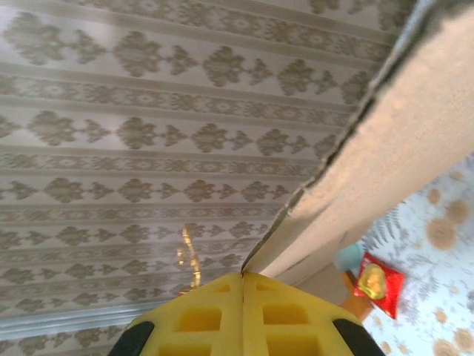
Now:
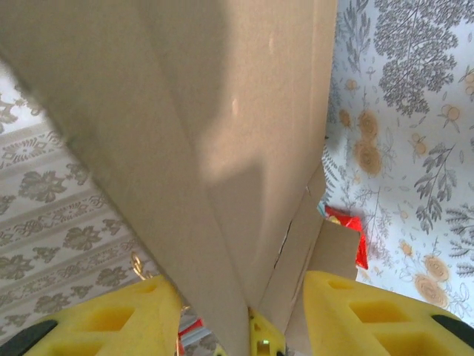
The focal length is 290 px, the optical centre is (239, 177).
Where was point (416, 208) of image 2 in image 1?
[470, 290]
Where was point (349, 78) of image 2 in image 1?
[458, 171]
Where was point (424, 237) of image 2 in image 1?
[466, 314]
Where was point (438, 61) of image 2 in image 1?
out of view
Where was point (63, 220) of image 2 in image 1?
[133, 168]
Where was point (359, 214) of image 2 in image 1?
[403, 273]
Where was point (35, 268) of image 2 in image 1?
[83, 199]
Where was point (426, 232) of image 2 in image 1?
[470, 311]
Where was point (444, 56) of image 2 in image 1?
out of view
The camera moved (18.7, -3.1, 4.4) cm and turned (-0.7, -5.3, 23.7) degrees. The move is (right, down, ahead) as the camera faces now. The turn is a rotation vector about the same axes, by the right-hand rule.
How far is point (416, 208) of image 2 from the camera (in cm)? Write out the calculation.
Match in image 1: (470, 290)
Lens distortion: small
Without the rotation = (470, 290) rotated by (0.7, 5.3, -23.7) degrees = (545, 179)
Shift in x = 545 - 416 = 129 px
Pixels from centre = 545 - 239 = 306 px
Depth = (focal length * move right - pixels from centre * move ahead) / shift = (290 * 18.7 - 306 * 4.4) / 129 = (5423 - 1346.4) / 129 = 4076.6 / 129 = 31.6 cm
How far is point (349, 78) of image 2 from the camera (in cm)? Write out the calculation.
Match in image 1: (458, 171)
Lens distortion: small
Without the rotation = (458, 171) rotated by (0.7, 5.3, -23.7) degrees = (479, 67)
Shift in x = 479 - 349 = 130 px
Pixels from centre = 479 - 239 = 240 px
Depth = (focal length * move right - pixels from centre * move ahead) / shift = (290 * 18.7 - 240 * 4.4) / 130 = (5423 - 1056) / 130 = 4367 / 130 = 33.6 cm
